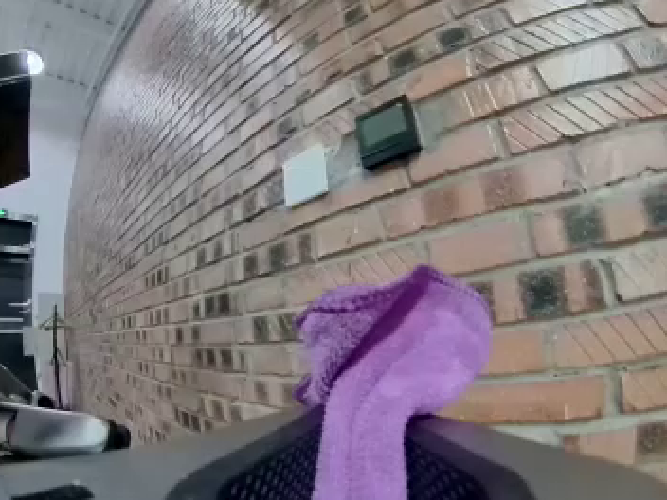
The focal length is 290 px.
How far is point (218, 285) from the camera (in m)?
0.610
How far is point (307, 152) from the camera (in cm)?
46.9
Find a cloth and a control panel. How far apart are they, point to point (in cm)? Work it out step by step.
Cloth: pixel (381, 410), depth: about 8.4 cm
Control panel: pixel (391, 131), depth: about 37.5 cm
Difference across the image: about 23.5 cm
Depth difference = 37.5 - 8.4 = 29.1 cm
Straight-line distance = sqrt(difference across the image^2 + depth difference^2) = sqrt(23.5^2 + 29.1^2) = 37.4 cm
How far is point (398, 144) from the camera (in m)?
0.368
